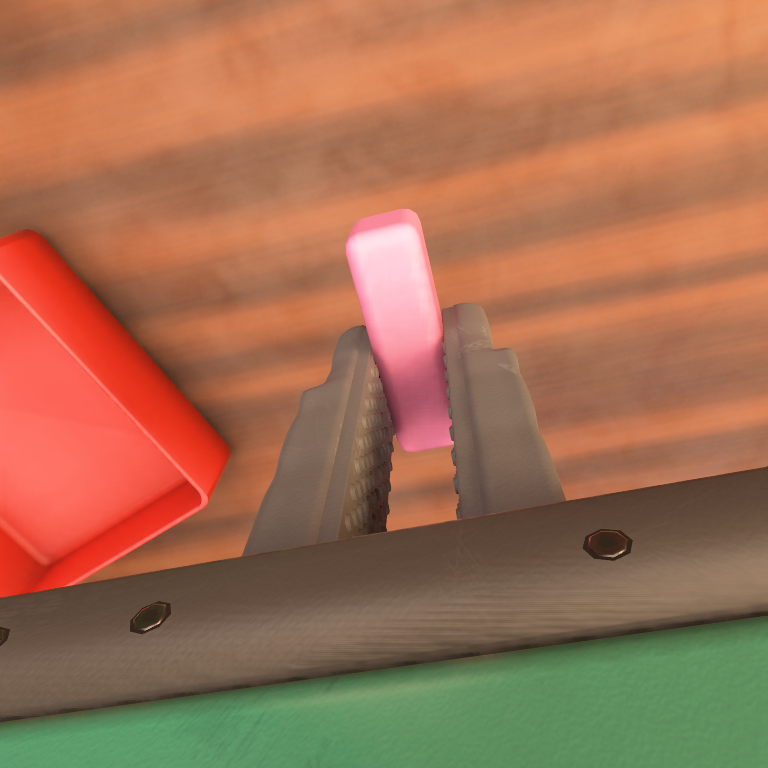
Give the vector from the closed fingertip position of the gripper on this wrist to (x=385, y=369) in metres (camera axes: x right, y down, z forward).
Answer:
(-0.009, 0.005, -0.023)

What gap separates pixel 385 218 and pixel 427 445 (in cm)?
5.9

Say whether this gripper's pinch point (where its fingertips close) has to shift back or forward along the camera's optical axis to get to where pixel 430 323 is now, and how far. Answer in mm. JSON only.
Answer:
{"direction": "back", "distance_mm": 29}

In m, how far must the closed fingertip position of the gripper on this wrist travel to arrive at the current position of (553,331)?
0.174

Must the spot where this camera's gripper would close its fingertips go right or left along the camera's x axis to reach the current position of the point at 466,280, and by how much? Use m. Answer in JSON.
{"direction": "right", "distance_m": 0.032}

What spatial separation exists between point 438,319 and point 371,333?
1.7cm

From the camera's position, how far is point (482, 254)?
324mm

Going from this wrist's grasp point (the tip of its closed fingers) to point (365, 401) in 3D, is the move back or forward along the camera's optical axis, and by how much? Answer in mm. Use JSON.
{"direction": "back", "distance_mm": 44}

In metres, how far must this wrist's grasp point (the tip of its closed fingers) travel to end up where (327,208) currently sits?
0.157

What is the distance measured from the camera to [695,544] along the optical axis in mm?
63

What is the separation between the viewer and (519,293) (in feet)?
1.087

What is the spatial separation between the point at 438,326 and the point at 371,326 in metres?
0.016

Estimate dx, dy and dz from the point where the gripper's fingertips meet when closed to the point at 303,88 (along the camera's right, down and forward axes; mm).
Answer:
(-46, -125, 110)

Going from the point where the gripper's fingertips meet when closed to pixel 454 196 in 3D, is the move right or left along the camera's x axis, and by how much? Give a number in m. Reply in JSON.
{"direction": "right", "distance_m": 0.024}

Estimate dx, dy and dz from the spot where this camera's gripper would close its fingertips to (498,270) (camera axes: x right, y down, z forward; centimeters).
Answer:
(4.8, -4.8, 14.1)

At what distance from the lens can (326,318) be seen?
1.122 ft

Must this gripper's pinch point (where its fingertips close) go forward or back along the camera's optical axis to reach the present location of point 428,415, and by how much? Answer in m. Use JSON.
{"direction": "back", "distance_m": 0.019}

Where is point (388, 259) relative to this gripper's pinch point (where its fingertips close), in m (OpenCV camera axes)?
(-0.009, -0.020, -0.035)

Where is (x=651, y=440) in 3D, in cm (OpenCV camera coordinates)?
(14.9, 3.1, 36.4)

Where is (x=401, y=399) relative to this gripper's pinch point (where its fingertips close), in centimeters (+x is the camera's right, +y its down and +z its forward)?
(-0.5, 1.2, -2.0)
